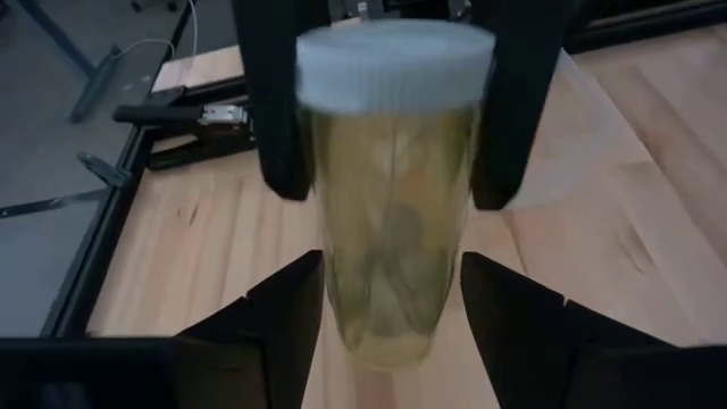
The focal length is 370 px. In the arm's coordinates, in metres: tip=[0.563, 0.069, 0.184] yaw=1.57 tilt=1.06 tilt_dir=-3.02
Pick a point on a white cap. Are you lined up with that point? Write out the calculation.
White cap: pixel (402, 66)
Going straight down, the gripper lands at: (441, 405)
Offset right in the image ≈ 0.011 m (as if seen from straight overhead; perspective puts the point's pixel left of the landing spot)
Offset up in the image ≈ 0.002 m
Image right, in the arm's axes = (cos(yaw), sin(yaw)) = (cos(1.57), sin(1.57)) = (0.001, 1.000)
Image up, in the arm's axes = (-sin(yaw), cos(yaw)) = (-1.000, 0.001)
Move = offset right × image right + offset up × image up = 0.011 × (0.001, 1.000) + 0.002 × (-1.000, 0.001) = (-0.002, 0.011) m
Goal = tip + move = (0.563, 0.069) + (-0.002, 0.011) = (0.561, 0.080) m
Length of the move = √((-0.002)² + 0.011²) = 0.011 m
Lined up (within 0.02 m)? 0.011 < 0.02, so yes
